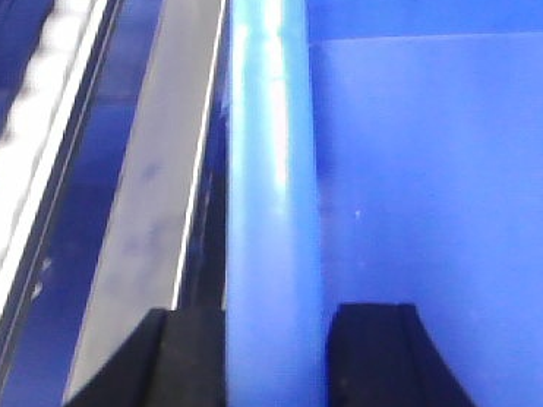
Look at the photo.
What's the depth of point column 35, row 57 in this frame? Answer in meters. 0.461
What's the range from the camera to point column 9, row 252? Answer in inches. 15.1
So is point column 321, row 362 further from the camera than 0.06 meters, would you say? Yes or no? Yes.
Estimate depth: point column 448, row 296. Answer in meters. 0.283
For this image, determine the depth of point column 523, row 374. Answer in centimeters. 27.2
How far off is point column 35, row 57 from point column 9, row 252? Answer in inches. 5.7
